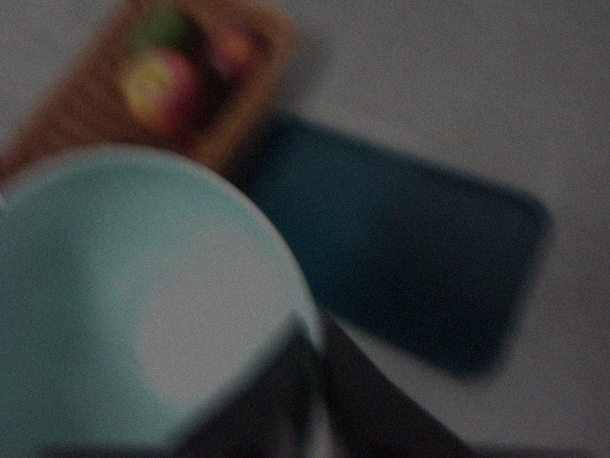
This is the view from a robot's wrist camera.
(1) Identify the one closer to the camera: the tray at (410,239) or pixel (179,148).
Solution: The tray at (410,239)
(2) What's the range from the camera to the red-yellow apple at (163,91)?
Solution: 14.8 inches
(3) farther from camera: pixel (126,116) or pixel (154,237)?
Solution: Pixel (126,116)
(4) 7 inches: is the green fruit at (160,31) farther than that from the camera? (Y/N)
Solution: Y
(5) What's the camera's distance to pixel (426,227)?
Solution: 14.3 inches
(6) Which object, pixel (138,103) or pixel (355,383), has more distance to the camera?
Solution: Pixel (138,103)
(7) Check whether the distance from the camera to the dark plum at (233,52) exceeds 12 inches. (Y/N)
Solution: Y
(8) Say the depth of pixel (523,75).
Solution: 16.1 inches
